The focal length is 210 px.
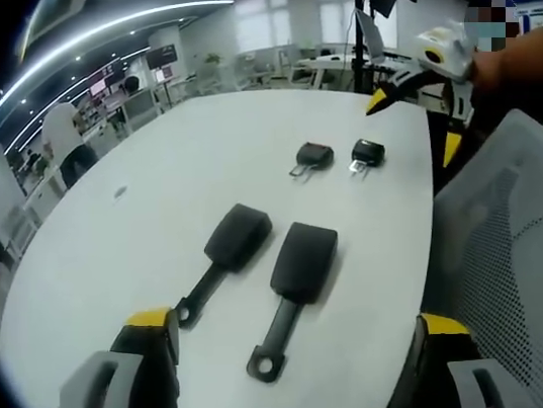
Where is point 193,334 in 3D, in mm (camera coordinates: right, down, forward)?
(-81, 128, 175)

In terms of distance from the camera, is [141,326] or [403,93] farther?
[403,93]

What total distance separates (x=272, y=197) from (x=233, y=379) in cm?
23.2

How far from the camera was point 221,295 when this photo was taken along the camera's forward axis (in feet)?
0.681

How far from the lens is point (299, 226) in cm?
21.8

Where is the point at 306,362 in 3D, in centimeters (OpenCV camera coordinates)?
(2.7, 13.6, 14.5)

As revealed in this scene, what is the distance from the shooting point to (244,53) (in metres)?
3.197

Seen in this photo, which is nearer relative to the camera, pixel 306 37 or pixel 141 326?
pixel 141 326

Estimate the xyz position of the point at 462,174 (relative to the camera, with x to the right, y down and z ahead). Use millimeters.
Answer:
(251, -42, 199)

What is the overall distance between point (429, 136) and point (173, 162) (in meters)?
0.593

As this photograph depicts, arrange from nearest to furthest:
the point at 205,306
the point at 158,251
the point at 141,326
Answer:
1. the point at 141,326
2. the point at 205,306
3. the point at 158,251

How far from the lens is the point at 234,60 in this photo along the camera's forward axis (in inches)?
127.30

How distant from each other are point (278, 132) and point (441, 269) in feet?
1.318

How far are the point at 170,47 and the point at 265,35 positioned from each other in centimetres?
166.1

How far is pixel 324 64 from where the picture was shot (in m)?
1.714

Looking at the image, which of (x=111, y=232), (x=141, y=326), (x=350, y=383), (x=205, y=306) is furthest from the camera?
(x=111, y=232)

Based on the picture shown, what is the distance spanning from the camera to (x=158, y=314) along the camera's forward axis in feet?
0.280

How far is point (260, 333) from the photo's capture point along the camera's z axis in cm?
17.3

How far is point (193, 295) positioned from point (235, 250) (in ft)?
0.224

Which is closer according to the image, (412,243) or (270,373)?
(270,373)

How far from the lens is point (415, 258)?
19.5 centimetres

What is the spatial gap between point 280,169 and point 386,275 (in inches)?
9.05

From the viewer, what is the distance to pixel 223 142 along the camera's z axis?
462mm
